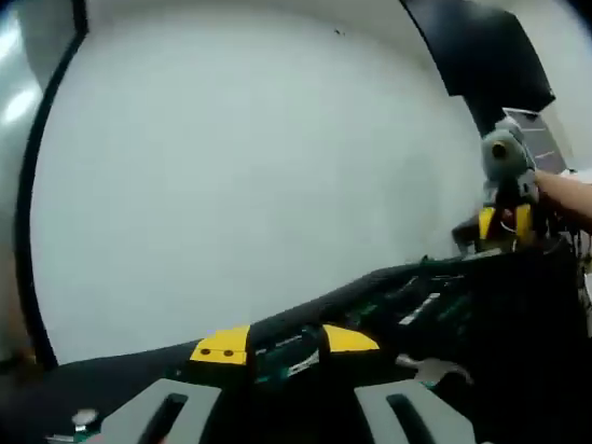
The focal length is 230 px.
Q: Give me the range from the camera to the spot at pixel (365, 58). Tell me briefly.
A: Approximately 1195 mm.
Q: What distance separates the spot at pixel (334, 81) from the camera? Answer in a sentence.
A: The spot at pixel (334, 81) sits about 1004 mm away.
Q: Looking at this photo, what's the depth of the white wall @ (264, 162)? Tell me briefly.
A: 741 mm.
